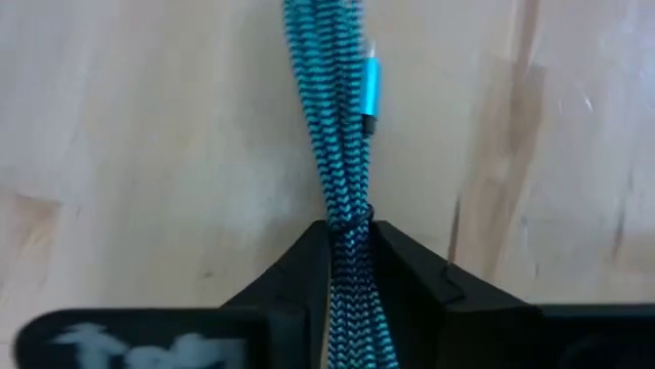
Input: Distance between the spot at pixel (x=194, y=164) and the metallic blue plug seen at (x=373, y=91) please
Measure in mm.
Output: 63 mm
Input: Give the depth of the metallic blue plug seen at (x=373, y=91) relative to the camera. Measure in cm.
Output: 10.6 cm
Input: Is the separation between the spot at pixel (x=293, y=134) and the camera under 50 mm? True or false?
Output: false
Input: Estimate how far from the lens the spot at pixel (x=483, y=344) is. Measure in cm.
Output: 5.0 cm
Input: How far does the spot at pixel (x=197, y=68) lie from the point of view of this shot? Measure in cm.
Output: 11.2 cm
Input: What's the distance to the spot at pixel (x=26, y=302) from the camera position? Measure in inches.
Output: 4.3 in
